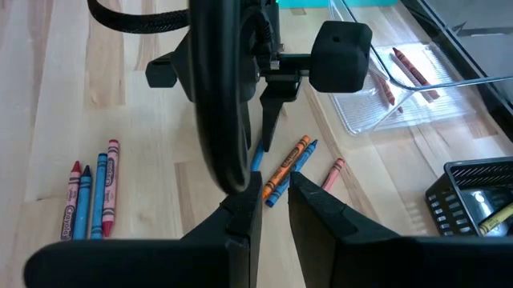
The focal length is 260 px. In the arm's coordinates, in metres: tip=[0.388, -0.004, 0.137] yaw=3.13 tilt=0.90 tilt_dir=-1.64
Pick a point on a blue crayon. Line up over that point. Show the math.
Blue crayon: at (278, 191)
Spot straight below the gripper: (255, 246)
Offset right in the picture ~ 0.021 m
Offset up in the picture ~ 0.049 m
Picture right, in the arm's axes = (cos(yaw), sin(yaw)) = (cos(3.13), sin(3.13)) = (-1.000, 0.012)
Picture up, in the arm's axes = (-sin(yaw), cos(yaw)) = (-0.012, -1.000)
Move = offset right * picture right + offset up * picture up = 0.021 * (-1.000, 0.012) + 0.049 * (-0.012, -1.000) = (-0.022, -0.049) m
Target = tip + move = (0.388, -0.004) + (-0.022, -0.049) = (0.366, -0.053) m
Length of the move = sqrt((-0.022)**2 + (-0.049)**2) = 0.054 m
Lined up to begin with (within 0.02 m)? 0.054 >= 0.02, so no
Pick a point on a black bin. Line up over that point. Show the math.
Black bin: at (482, 174)
Spot straight below the gripper: (255, 246)
Offset right in the picture ~ 0.223 m
Offset up in the picture ~ 0.065 m
Picture right, in the arm's axes = (cos(yaw), sin(yaw)) = (cos(3.13), sin(3.13)) = (-1.000, 0.012)
Picture up, in the arm's axes = (-sin(yaw), cos(yaw)) = (-0.012, -1.000)
Move = offset right * picture right + offset up * picture up = 0.223 * (-1.000, 0.012) + 0.065 * (-0.012, -1.000) = (-0.224, -0.062) m
Target = tip + move = (0.388, -0.004) + (-0.224, -0.062) = (0.164, -0.066) m
Length of the move = sqrt((-0.224)**2 + (-0.062)**2) = 0.232 m
Lined up to begin with (within 0.02 m)? 0.232 >= 0.02, so no
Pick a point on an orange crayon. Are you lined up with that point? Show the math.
Orange crayon: at (282, 170)
Spot straight below the gripper: (255, 246)
Offset right in the picture ~ 0.027 m
Offset up in the picture ~ 0.071 m
Picture right, in the arm's axes = (cos(yaw), sin(yaw)) = (cos(3.13), sin(3.13)) = (-1.000, 0.012)
Picture up, in the arm's axes = (-sin(yaw), cos(yaw)) = (-0.012, -1.000)
Move = offset right * picture right + offset up * picture up = 0.027 * (-1.000, 0.012) + 0.071 * (-0.012, -1.000) = (-0.028, -0.071) m
Target = tip + move = (0.388, -0.004) + (-0.028, -0.071) = (0.360, -0.075) m
Length of the move = sqrt((-0.028)**2 + (-0.071)**2) = 0.076 m
Lined up (within 0.02 m)? 0.076 >= 0.02, so no
